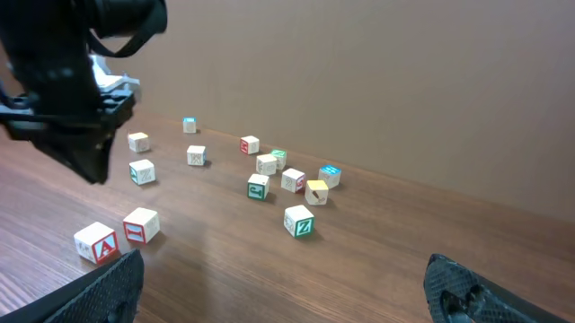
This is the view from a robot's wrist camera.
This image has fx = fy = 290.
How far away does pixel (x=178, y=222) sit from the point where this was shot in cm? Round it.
about 40 cm
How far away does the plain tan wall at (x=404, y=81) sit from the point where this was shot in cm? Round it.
about 54 cm
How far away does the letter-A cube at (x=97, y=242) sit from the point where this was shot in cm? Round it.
about 32 cm
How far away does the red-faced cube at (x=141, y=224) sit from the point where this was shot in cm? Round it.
about 35 cm
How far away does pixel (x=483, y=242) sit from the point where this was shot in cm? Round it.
about 43 cm
